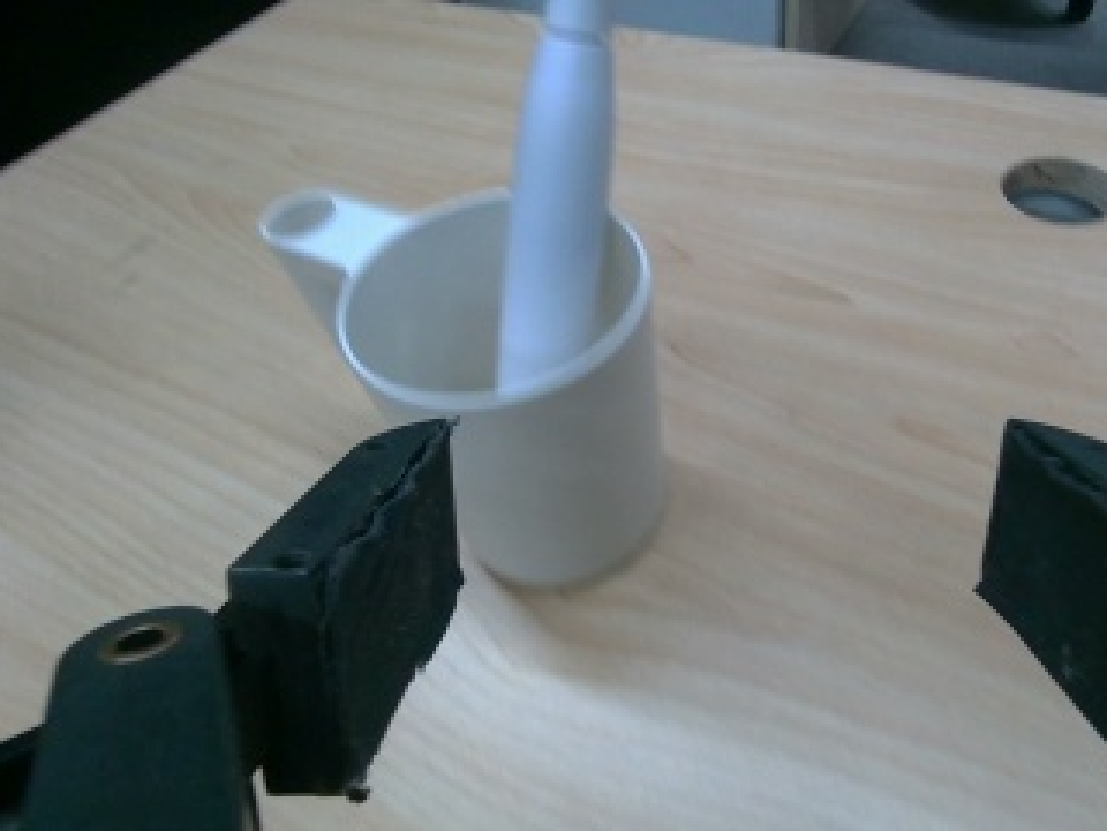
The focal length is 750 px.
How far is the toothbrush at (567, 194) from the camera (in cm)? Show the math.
True span: about 2.1 cm
Edge pixels: (515, 190), (608, 198)
Span in the image = sqrt((608 - 515)^2 + (198 - 190)^2) = 93 px
Depth = focal length * true span / span in the image = 750 * 2.1 / 93 = 16.9 cm
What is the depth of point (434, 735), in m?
0.212
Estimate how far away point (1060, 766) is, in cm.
19.1
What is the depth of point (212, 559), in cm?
25.6
